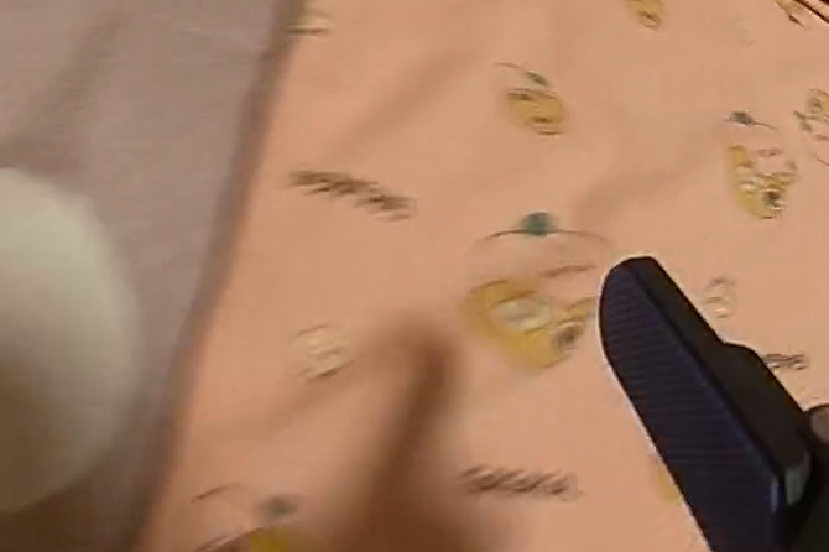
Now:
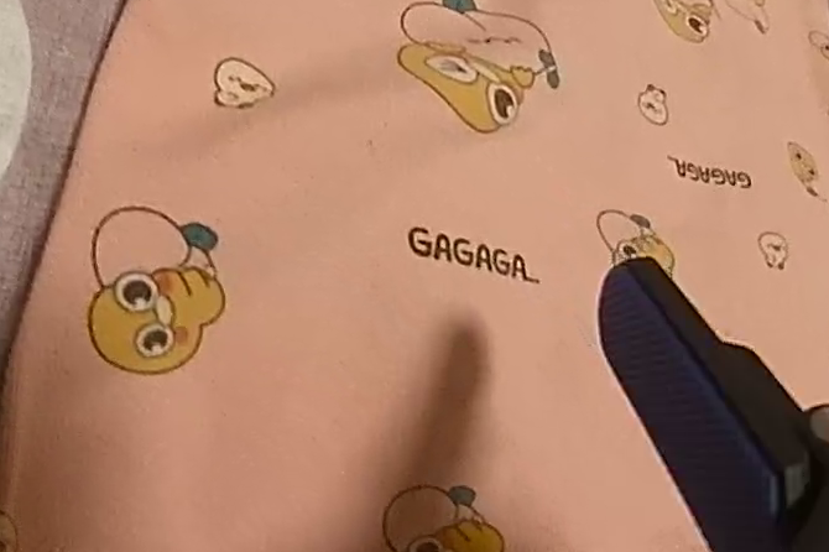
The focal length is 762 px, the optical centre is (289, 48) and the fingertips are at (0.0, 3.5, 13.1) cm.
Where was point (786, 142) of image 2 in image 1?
out of view
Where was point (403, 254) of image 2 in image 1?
[456, 495]
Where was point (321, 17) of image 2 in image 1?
[399, 273]
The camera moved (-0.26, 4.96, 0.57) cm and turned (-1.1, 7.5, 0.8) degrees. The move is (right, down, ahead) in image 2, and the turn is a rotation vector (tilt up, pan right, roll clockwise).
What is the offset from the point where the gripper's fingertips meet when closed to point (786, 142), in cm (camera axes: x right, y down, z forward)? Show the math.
Same point in image 1: out of view, so can't triangulate
Estimated depth ~ 21.9 cm
Right of the camera ~ 17.0 cm
Down from the camera ~ 3.2 cm
From the fingertips = (right, down, depth) - fingertips = (17.0, 3.2, 21.9) - (0.0, 3.5, 13.1) = (17.0, -0.3, 8.8) cm
Would the fingertips close on that exact spot? no
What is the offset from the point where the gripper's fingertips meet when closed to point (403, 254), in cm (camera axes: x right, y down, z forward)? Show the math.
Same point in image 1: (456, 495)
Lens distortion: too large to triangulate
Estimated depth ~ 13.1 cm
Right of the camera ~ 2.0 cm
Down from the camera ~ 3.7 cm
From the fingertips = (right, down, depth) - fingertips = (2.0, 3.7, 13.1) - (0.0, 3.5, 13.1) = (2.0, 0.2, 0.0) cm
Would the fingertips close on that exact spot? maybe
